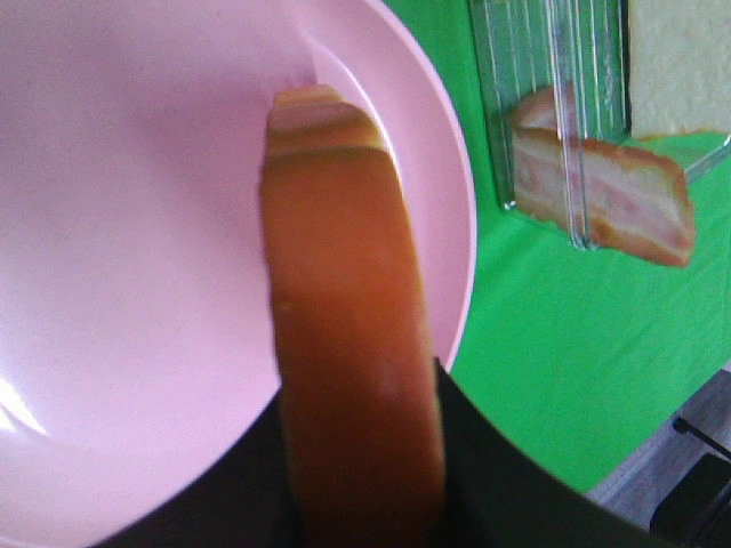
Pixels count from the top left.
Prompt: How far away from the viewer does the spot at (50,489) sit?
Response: About 6.7 in.

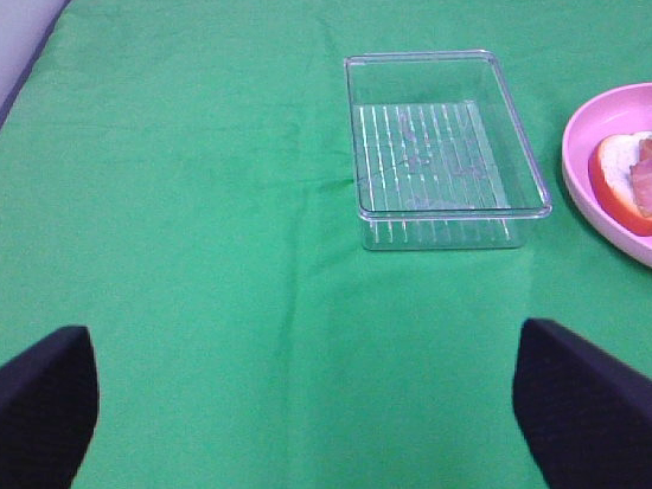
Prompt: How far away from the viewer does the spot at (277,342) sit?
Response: About 15.7 in.

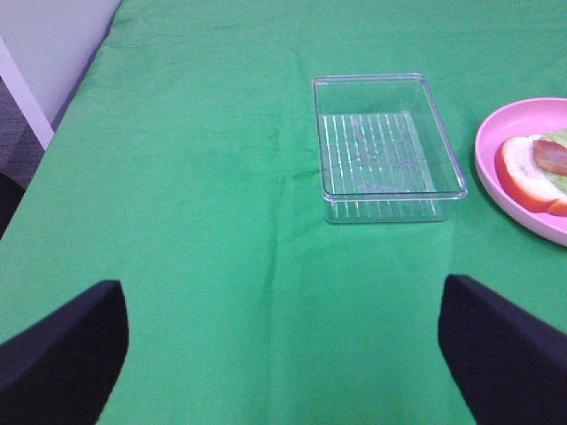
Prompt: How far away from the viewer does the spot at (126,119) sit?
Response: About 21.8 in.

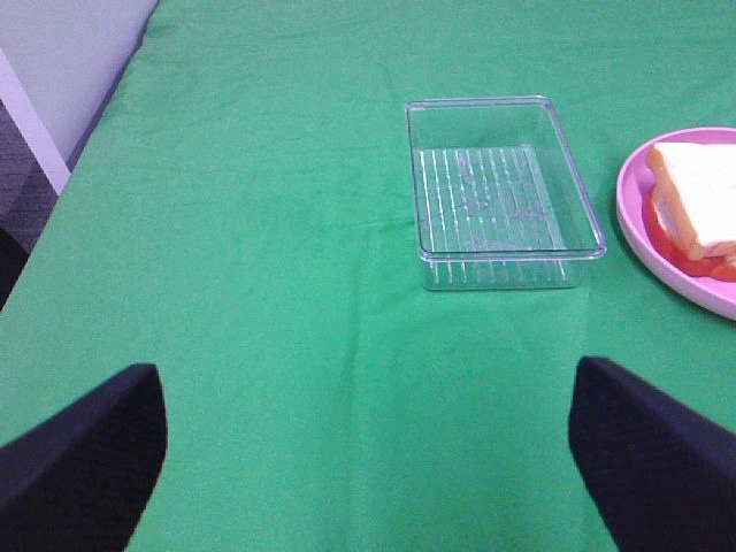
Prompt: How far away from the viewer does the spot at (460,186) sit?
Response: About 20.4 in.

